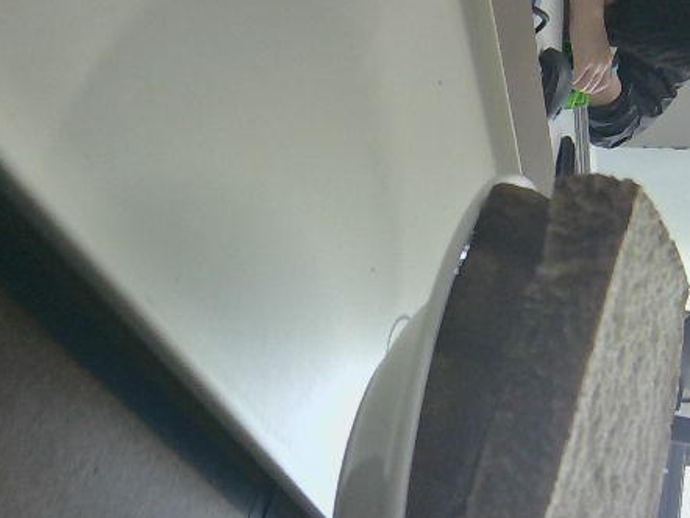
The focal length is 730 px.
Depth-wise, the point at <483, 106> or the tray @ <211, 114>: which comes first?
A) the point at <483, 106>
B) the tray @ <211, 114>
B
whats closer to the camera the point at <250, 437> or the point at <3, 454>
A) the point at <250, 437>
B) the point at <3, 454>
B
Estimate depth: the point at <213, 253>.
A) 7.9 inches
B) 29.7 inches
C) 12.2 inches
D) 19.1 inches
A
